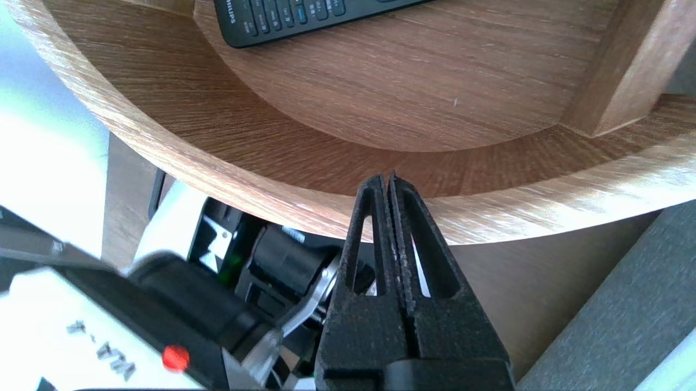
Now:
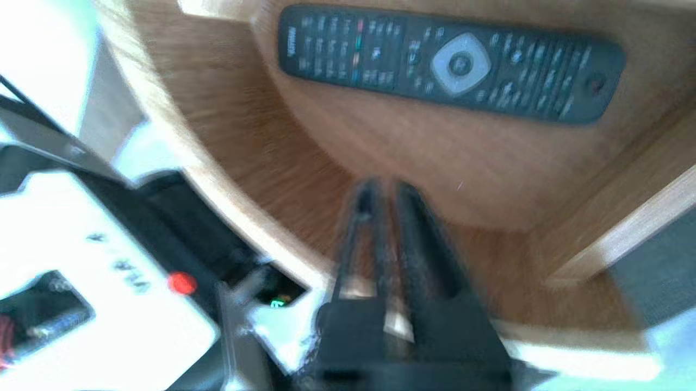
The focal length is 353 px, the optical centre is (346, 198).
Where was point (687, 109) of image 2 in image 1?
out of view
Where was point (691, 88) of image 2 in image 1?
out of view
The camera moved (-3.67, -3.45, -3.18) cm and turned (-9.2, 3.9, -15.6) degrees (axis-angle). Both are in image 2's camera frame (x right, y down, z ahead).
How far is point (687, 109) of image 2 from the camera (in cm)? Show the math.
In image 1: out of view, so can't triangulate
Depth by eye ≈ 17.9 cm
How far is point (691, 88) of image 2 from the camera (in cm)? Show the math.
In image 1: out of view, so can't triangulate
Depth by eye ≈ 18.7 cm
